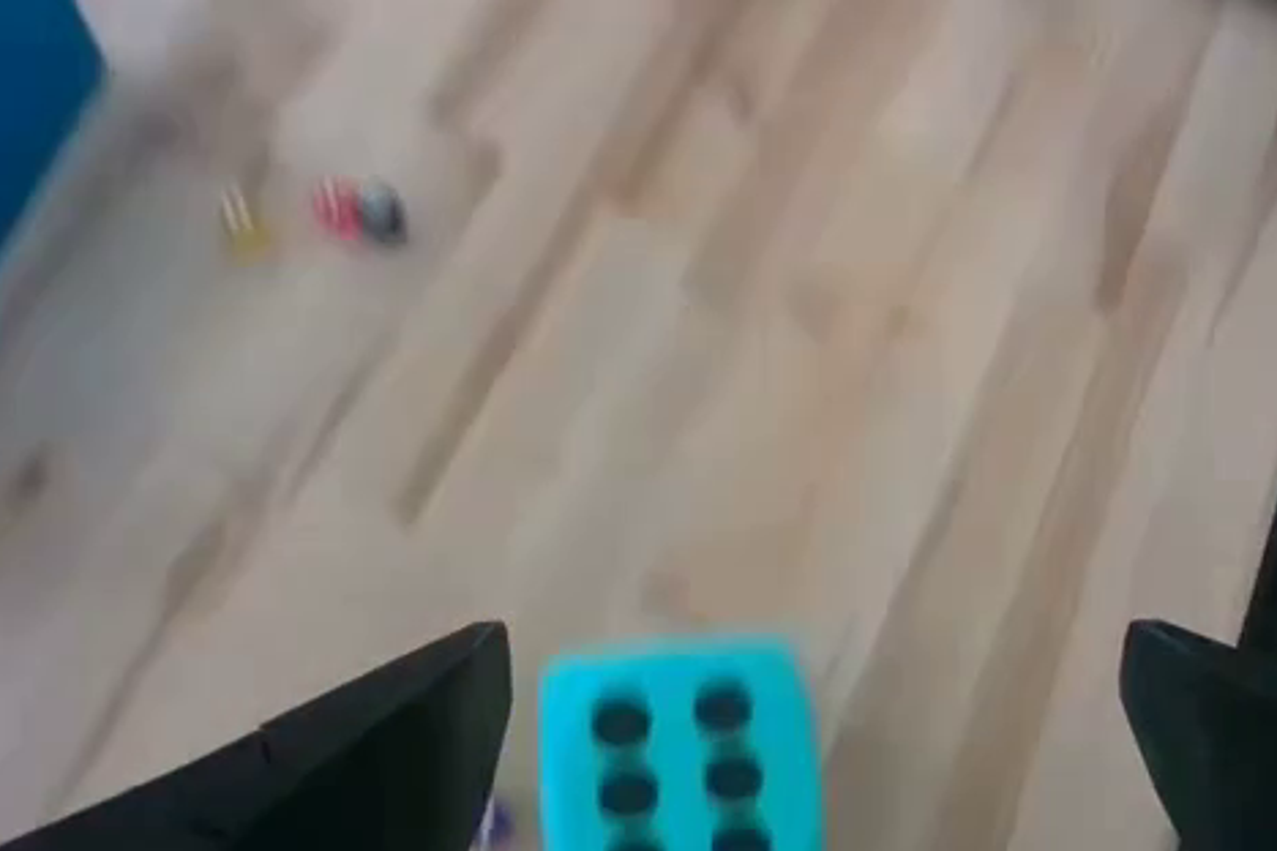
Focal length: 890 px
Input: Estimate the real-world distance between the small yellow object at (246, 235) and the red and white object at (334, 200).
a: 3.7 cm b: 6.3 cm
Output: a: 3.7 cm
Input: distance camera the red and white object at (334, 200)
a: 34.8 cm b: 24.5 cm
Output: a: 34.8 cm
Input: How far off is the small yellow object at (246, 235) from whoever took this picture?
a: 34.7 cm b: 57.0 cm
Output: a: 34.7 cm
